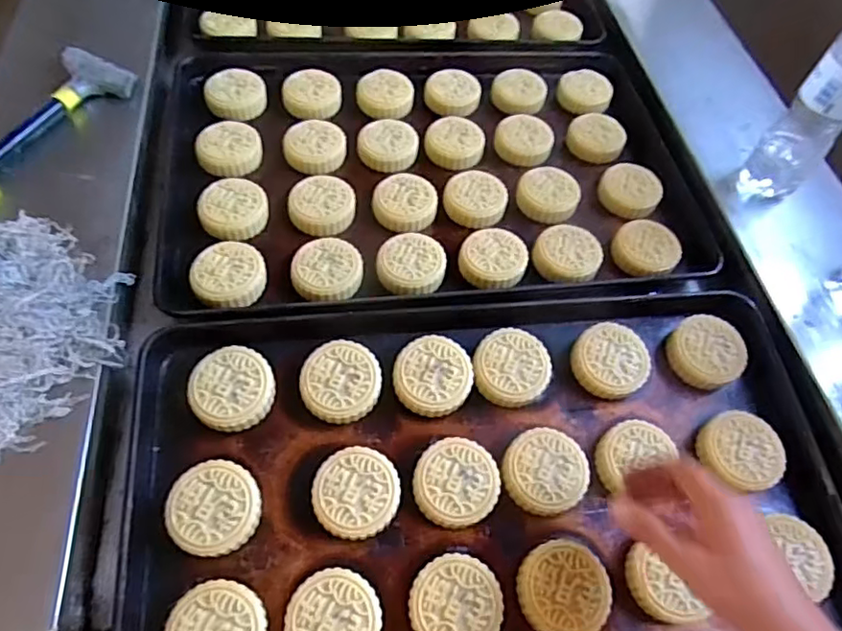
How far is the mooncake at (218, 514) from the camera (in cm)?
48.0
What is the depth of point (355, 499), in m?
0.484
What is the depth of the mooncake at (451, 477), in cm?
50.9
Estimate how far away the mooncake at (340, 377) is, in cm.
54.2
